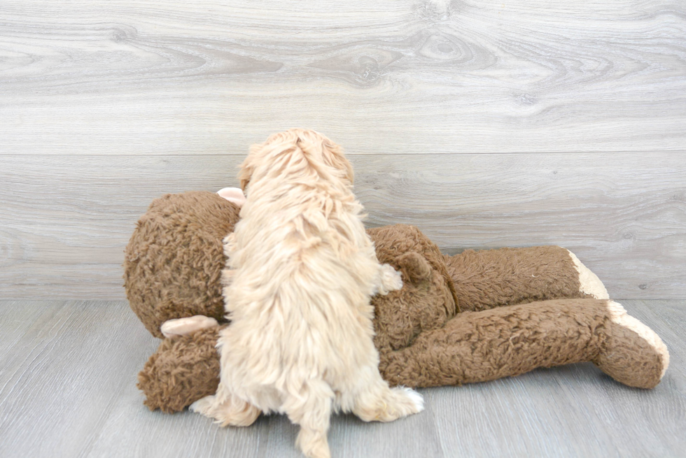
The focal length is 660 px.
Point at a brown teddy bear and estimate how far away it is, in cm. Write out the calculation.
Pixel: (409, 320)
Edges: (128, 287), (661, 341)
Size in pixels = sqrt((661 - 128)^2 + (341 - 287)^2) = 536 px
Physical size: about 54.0 cm
Depth = focal length * physical size / size in pixels = 660 * 54.0 / 536 = 66.5 cm
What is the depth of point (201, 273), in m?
0.634
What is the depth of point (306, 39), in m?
0.754
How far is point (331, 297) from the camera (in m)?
0.576
